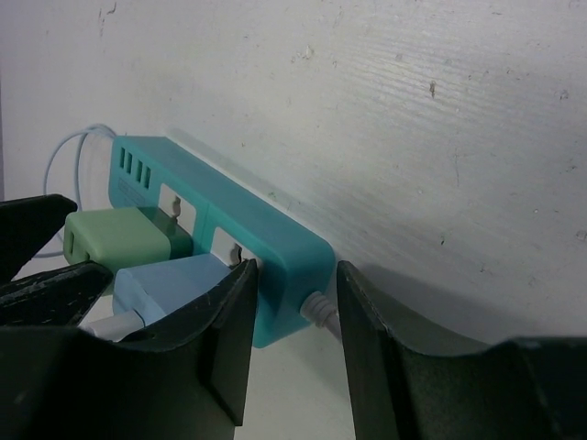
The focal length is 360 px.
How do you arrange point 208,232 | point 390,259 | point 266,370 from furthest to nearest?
1. point 266,370
2. point 208,232
3. point 390,259

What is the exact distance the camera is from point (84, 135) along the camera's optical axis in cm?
32.2

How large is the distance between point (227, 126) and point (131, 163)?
0.062 metres

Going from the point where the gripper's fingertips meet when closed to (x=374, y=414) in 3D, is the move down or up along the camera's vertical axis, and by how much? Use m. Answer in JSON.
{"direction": "down", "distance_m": 0.022}

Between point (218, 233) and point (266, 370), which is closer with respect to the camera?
point (218, 233)

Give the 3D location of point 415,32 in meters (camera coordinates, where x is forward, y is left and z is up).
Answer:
(0.128, -0.041, 0.069)

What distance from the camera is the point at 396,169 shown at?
13.9 cm

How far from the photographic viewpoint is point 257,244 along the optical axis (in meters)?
0.150

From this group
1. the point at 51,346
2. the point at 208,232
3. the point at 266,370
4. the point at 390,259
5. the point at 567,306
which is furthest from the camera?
the point at 266,370

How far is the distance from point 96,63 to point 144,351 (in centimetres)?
32.4

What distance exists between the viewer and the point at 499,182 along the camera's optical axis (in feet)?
0.383

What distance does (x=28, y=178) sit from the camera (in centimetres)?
45.2

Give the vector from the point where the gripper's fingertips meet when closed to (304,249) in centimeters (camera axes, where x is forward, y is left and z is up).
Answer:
(0.2, -0.3, 0.8)

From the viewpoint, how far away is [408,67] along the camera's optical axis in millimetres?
131

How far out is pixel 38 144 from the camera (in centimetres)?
41.1

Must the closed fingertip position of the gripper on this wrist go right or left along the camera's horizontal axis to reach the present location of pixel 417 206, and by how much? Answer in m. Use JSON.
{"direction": "right", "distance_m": 0.045}

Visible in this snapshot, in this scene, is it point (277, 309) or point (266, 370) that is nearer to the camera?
point (277, 309)

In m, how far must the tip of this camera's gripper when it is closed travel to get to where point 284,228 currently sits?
0.023

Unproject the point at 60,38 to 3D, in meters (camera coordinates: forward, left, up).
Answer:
(0.330, 0.223, 0.173)

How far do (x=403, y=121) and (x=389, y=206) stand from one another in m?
0.033

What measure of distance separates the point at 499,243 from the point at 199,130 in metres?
0.170

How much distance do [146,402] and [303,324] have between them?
0.396ft

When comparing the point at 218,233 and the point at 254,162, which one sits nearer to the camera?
the point at 218,233

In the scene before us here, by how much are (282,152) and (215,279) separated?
2.67 inches

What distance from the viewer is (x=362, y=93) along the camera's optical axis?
0.144 metres

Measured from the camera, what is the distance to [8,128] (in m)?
0.484

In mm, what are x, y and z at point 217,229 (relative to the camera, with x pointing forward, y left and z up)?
(165, 38, -2)
